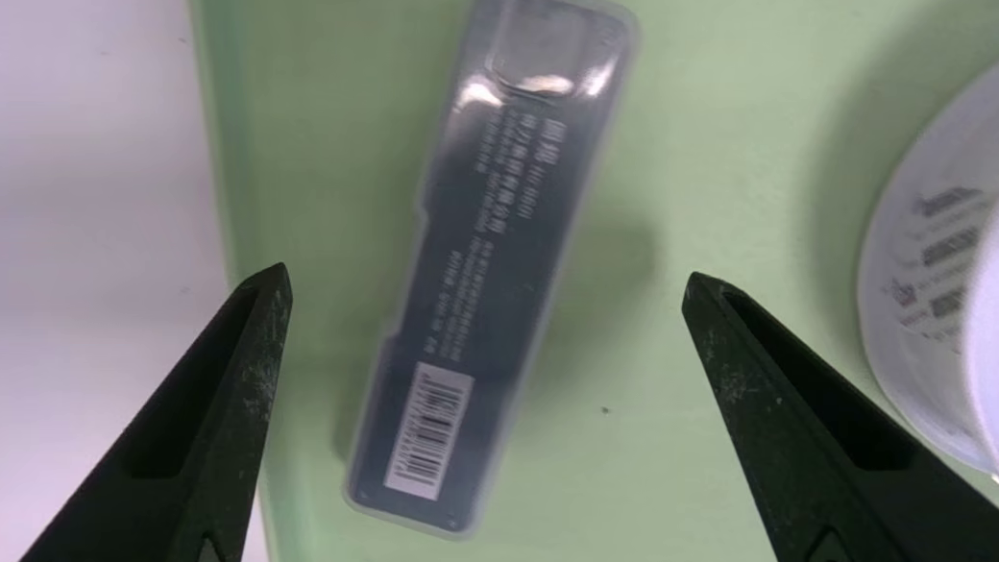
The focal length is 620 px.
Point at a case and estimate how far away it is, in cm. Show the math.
Location: (497, 257)
Edges: (420, 236), (554, 277)
Apparent size = sqrt((554 - 420)^2 + (277 - 236)^2) = 140 px
Actual size ≈ 3.2 cm
Depth = focal length * actual size / apparent size = 620 * 3.2 / 140 = 14.2 cm
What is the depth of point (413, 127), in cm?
14.2
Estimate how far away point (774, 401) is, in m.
0.090
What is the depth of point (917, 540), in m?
0.065
